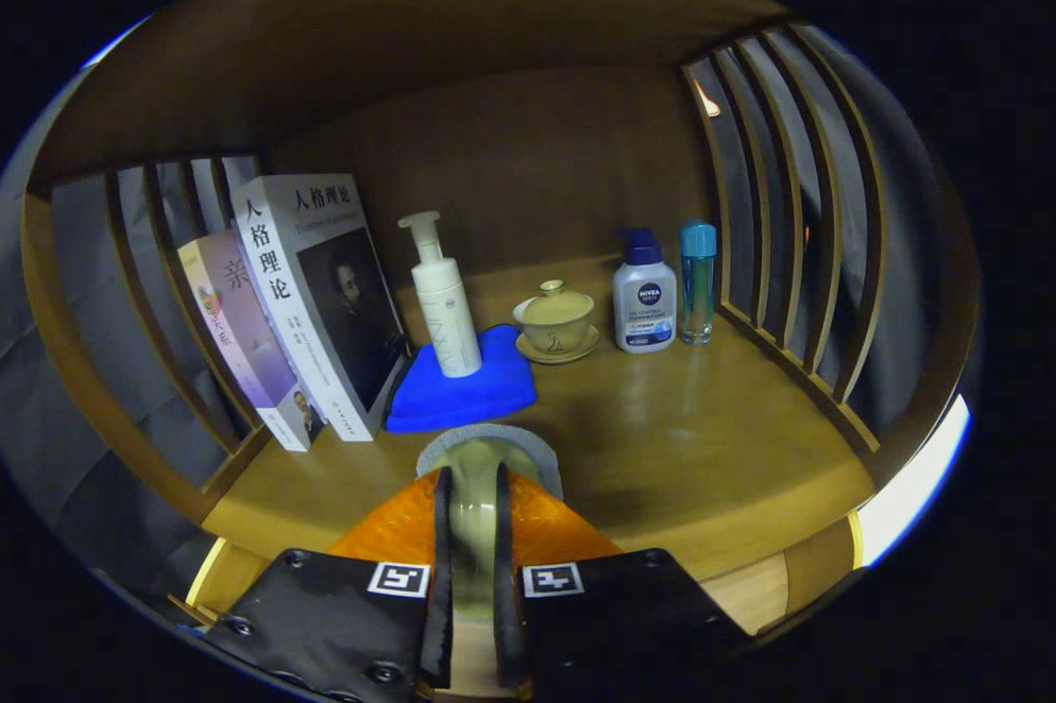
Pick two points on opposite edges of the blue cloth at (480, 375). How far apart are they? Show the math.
True size ≈ 12.7 cm
Opposite edges: (393, 399), (528, 363)
Size in the image = √((528 − 393)² + (399 − 363)²) = 140 px
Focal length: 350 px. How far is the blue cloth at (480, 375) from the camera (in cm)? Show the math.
Distance = focal length × true size ÷ size in the image = 350 × 12.7 ÷ 140 = 31.8 cm
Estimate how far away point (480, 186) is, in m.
0.35
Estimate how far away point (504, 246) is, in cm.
37.8
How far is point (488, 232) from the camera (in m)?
0.37
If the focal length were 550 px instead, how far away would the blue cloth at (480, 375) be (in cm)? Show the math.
Distance = focal length × true size ÷ size in the image = 550 × 12.7 ÷ 140 = 49.9 cm
